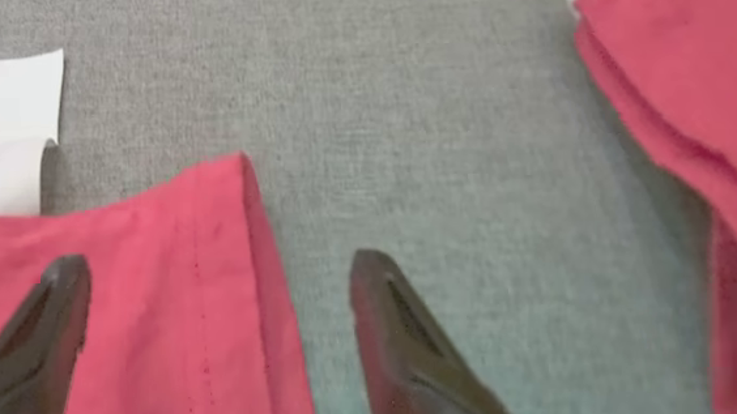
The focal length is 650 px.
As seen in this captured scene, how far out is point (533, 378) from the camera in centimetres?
14.9

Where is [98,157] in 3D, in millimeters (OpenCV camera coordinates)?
(-69, -13, 157)

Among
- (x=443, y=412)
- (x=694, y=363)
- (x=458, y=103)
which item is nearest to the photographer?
(x=443, y=412)

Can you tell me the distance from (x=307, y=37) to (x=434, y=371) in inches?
4.96

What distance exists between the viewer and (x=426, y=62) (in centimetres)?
18.6

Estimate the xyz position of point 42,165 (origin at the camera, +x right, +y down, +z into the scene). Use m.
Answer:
(-0.084, -0.011, 0.154)

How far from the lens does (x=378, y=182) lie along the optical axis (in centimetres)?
16.5

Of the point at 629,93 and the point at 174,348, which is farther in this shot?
the point at 629,93

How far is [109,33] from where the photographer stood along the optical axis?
179 mm

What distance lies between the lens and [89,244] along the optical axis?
139mm

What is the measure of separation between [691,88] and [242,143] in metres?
0.100

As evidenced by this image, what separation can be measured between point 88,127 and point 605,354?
136 mm

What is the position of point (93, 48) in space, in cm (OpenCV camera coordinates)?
(-7.9, -4.6, 17.5)

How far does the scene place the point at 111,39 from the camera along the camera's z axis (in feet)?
0.583

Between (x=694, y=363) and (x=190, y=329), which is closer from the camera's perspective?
(x=190, y=329)

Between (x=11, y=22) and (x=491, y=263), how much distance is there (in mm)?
152

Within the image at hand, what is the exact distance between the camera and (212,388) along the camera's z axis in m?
0.130

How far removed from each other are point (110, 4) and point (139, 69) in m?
0.029

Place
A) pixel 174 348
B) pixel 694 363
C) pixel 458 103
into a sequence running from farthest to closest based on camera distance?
pixel 458 103 → pixel 694 363 → pixel 174 348

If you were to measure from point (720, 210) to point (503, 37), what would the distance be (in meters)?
0.079

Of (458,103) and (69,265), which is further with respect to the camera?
(458,103)

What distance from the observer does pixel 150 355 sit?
0.130 metres

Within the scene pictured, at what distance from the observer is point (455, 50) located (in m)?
0.189
